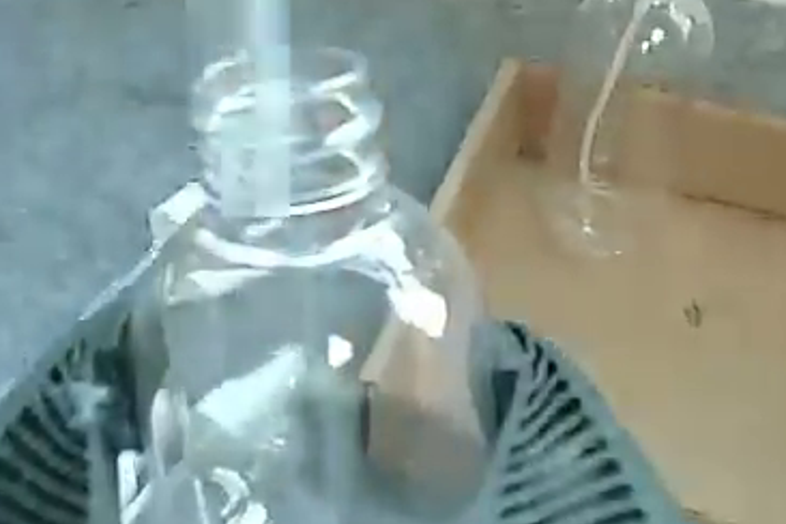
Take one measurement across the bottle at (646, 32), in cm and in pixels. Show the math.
Real span ≈ 4.0 cm
Endpoints: (578, 9), (710, 55)
Span in pixels = √((710 - 578)² + (55 - 9)²) = 140 px
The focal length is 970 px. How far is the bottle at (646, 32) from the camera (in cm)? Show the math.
Depth = focal length · real span / span in pixels = 970 · 4.0 / 140 = 27.7 cm
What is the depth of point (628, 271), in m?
0.327
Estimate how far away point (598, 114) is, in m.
0.311
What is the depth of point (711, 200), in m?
0.352
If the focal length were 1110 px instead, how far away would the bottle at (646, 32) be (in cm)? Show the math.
Depth = focal length · real span / span in pixels = 1110 · 4.0 / 140 = 31.7 cm
